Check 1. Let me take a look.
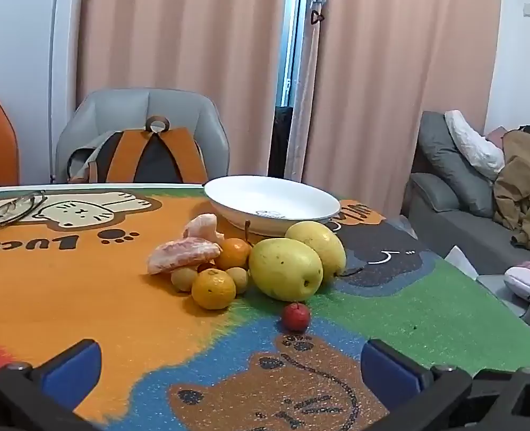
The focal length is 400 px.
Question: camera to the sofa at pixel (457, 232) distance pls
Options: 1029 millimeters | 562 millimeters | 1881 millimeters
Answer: 1881 millimeters

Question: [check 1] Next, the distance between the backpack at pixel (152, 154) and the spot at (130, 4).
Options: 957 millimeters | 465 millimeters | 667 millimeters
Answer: 957 millimeters

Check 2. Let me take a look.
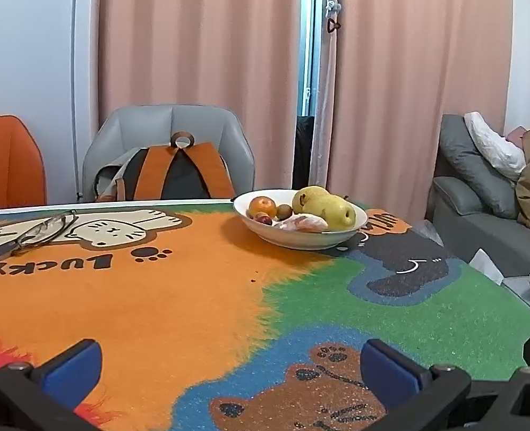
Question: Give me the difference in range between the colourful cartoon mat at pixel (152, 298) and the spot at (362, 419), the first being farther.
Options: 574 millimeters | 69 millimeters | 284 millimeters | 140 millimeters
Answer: 140 millimeters

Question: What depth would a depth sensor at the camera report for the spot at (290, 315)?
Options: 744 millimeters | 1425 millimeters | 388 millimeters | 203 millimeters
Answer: 388 millimeters

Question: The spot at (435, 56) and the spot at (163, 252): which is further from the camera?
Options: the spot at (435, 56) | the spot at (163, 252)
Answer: the spot at (435, 56)

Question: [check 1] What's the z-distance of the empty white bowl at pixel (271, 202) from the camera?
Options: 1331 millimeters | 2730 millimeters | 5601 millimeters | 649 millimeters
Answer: 649 millimeters

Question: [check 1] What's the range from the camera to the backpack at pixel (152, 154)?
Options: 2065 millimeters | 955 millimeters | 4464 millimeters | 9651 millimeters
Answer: 955 millimeters

